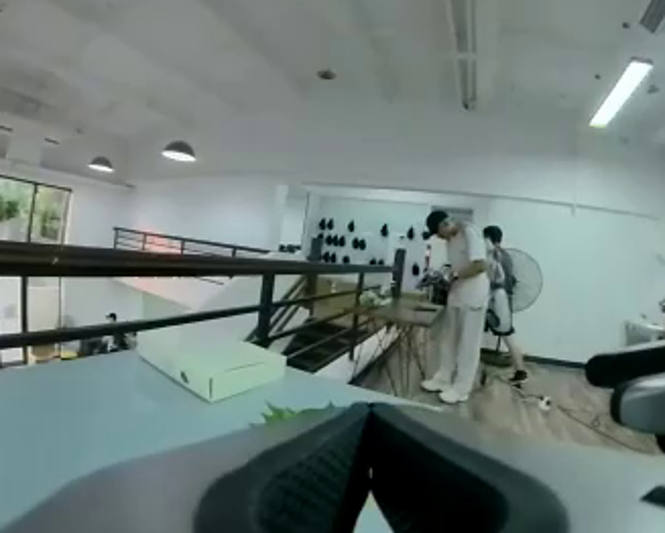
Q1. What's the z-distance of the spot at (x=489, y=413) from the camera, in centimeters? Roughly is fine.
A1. about 215 cm

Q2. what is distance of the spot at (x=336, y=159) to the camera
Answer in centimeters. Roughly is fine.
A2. about 451 cm

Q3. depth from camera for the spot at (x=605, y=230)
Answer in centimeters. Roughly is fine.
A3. about 307 cm

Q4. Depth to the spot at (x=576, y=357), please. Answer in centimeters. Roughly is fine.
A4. about 320 cm

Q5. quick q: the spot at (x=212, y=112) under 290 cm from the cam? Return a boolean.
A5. false

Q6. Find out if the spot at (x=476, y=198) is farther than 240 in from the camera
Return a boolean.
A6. false

